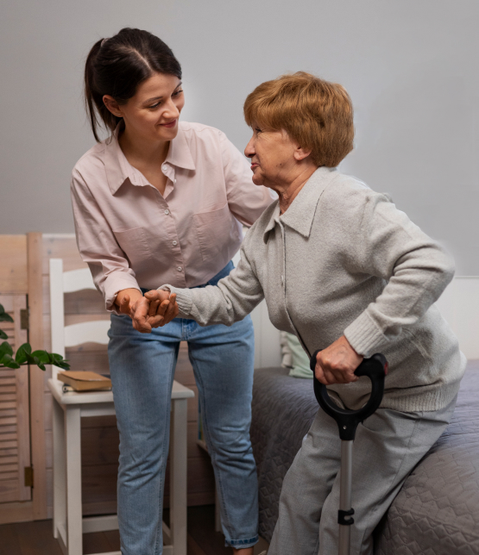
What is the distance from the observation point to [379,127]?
2.44 metres

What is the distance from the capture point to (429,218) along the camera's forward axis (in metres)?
2.49

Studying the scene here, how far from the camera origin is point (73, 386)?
1.85 m

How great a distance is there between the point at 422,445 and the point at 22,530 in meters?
1.64

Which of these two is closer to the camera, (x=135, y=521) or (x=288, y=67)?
(x=135, y=521)

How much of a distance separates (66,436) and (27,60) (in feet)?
4.07

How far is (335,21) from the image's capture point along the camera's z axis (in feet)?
7.59

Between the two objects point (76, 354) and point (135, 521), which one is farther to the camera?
point (76, 354)

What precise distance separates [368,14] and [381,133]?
0.45 meters

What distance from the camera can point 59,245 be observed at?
2252 millimetres

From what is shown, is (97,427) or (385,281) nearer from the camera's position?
(385,281)

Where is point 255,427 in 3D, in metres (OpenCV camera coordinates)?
(0.05, 0.47, 1.92)

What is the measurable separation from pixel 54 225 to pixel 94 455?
2.90ft

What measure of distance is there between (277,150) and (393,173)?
4.61ft

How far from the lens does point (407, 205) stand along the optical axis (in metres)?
2.48

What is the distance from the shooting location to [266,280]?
4.07 ft

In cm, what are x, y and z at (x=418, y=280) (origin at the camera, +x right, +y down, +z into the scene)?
(28, 0, 95)

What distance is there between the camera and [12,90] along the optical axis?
2062 mm

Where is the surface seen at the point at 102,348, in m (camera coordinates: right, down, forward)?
(-0.52, 0.27, 2.32)

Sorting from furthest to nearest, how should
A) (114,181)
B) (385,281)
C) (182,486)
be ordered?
(182,486) > (114,181) > (385,281)

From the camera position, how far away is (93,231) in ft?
4.93

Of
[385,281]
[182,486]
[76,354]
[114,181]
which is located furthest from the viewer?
[76,354]

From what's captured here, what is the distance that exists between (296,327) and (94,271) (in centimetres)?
59
